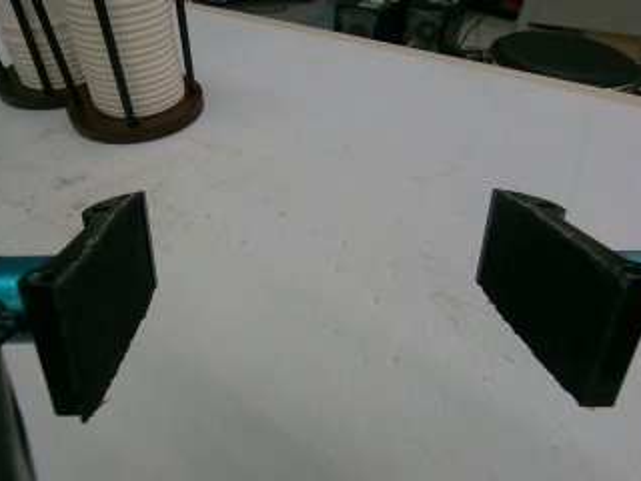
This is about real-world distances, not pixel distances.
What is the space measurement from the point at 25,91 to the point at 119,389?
305 millimetres

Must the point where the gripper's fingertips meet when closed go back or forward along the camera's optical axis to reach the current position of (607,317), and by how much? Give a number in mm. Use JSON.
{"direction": "back", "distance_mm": 36}

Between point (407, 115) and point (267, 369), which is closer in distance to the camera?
point (267, 369)

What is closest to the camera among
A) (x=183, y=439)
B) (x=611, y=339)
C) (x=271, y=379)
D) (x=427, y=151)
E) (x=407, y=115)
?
(x=611, y=339)

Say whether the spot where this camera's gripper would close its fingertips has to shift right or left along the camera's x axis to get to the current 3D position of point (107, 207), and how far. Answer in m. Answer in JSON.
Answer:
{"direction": "left", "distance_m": 0.046}

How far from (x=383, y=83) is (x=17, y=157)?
30.7 centimetres

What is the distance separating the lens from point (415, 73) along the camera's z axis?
41.7cm

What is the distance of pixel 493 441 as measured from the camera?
0.566ft

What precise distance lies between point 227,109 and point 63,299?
31.4cm

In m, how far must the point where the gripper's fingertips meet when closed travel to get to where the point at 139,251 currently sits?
0.044

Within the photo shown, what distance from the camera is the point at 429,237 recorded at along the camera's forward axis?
0.832 feet

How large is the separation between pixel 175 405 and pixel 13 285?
0.117 metres

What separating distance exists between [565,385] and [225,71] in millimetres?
398

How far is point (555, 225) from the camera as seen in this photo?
9.0 centimetres

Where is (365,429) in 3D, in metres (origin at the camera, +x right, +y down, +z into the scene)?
(0.017, 0.074, 0.172)

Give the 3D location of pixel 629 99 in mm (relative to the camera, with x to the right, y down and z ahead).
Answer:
(262, -120, 393)

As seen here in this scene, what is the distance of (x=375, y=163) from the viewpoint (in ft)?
1.004

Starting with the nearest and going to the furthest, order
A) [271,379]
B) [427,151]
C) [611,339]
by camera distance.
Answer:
[611,339]
[271,379]
[427,151]

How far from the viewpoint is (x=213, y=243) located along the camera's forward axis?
0.241 metres

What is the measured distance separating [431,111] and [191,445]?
0.306 m

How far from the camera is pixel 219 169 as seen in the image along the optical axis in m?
0.293

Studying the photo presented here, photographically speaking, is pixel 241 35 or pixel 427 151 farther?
pixel 241 35

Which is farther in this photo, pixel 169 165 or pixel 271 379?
pixel 169 165

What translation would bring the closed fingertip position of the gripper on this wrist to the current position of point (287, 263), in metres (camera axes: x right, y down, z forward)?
(-0.017, 0.006, 0.121)

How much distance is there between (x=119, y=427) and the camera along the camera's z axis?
0.165m

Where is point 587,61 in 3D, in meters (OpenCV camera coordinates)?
(0.588, -0.397, 1.012)

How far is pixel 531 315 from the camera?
97 mm
